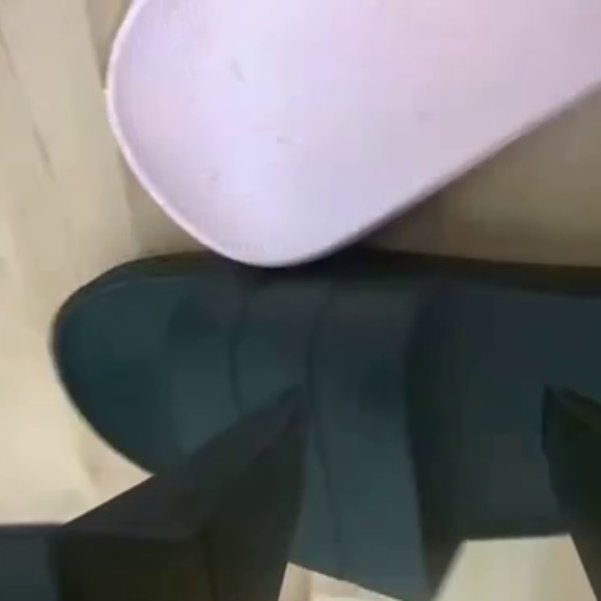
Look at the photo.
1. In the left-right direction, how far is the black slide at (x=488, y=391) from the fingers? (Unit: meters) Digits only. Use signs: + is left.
-0.018
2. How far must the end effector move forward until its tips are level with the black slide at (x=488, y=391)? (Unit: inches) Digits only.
1.3
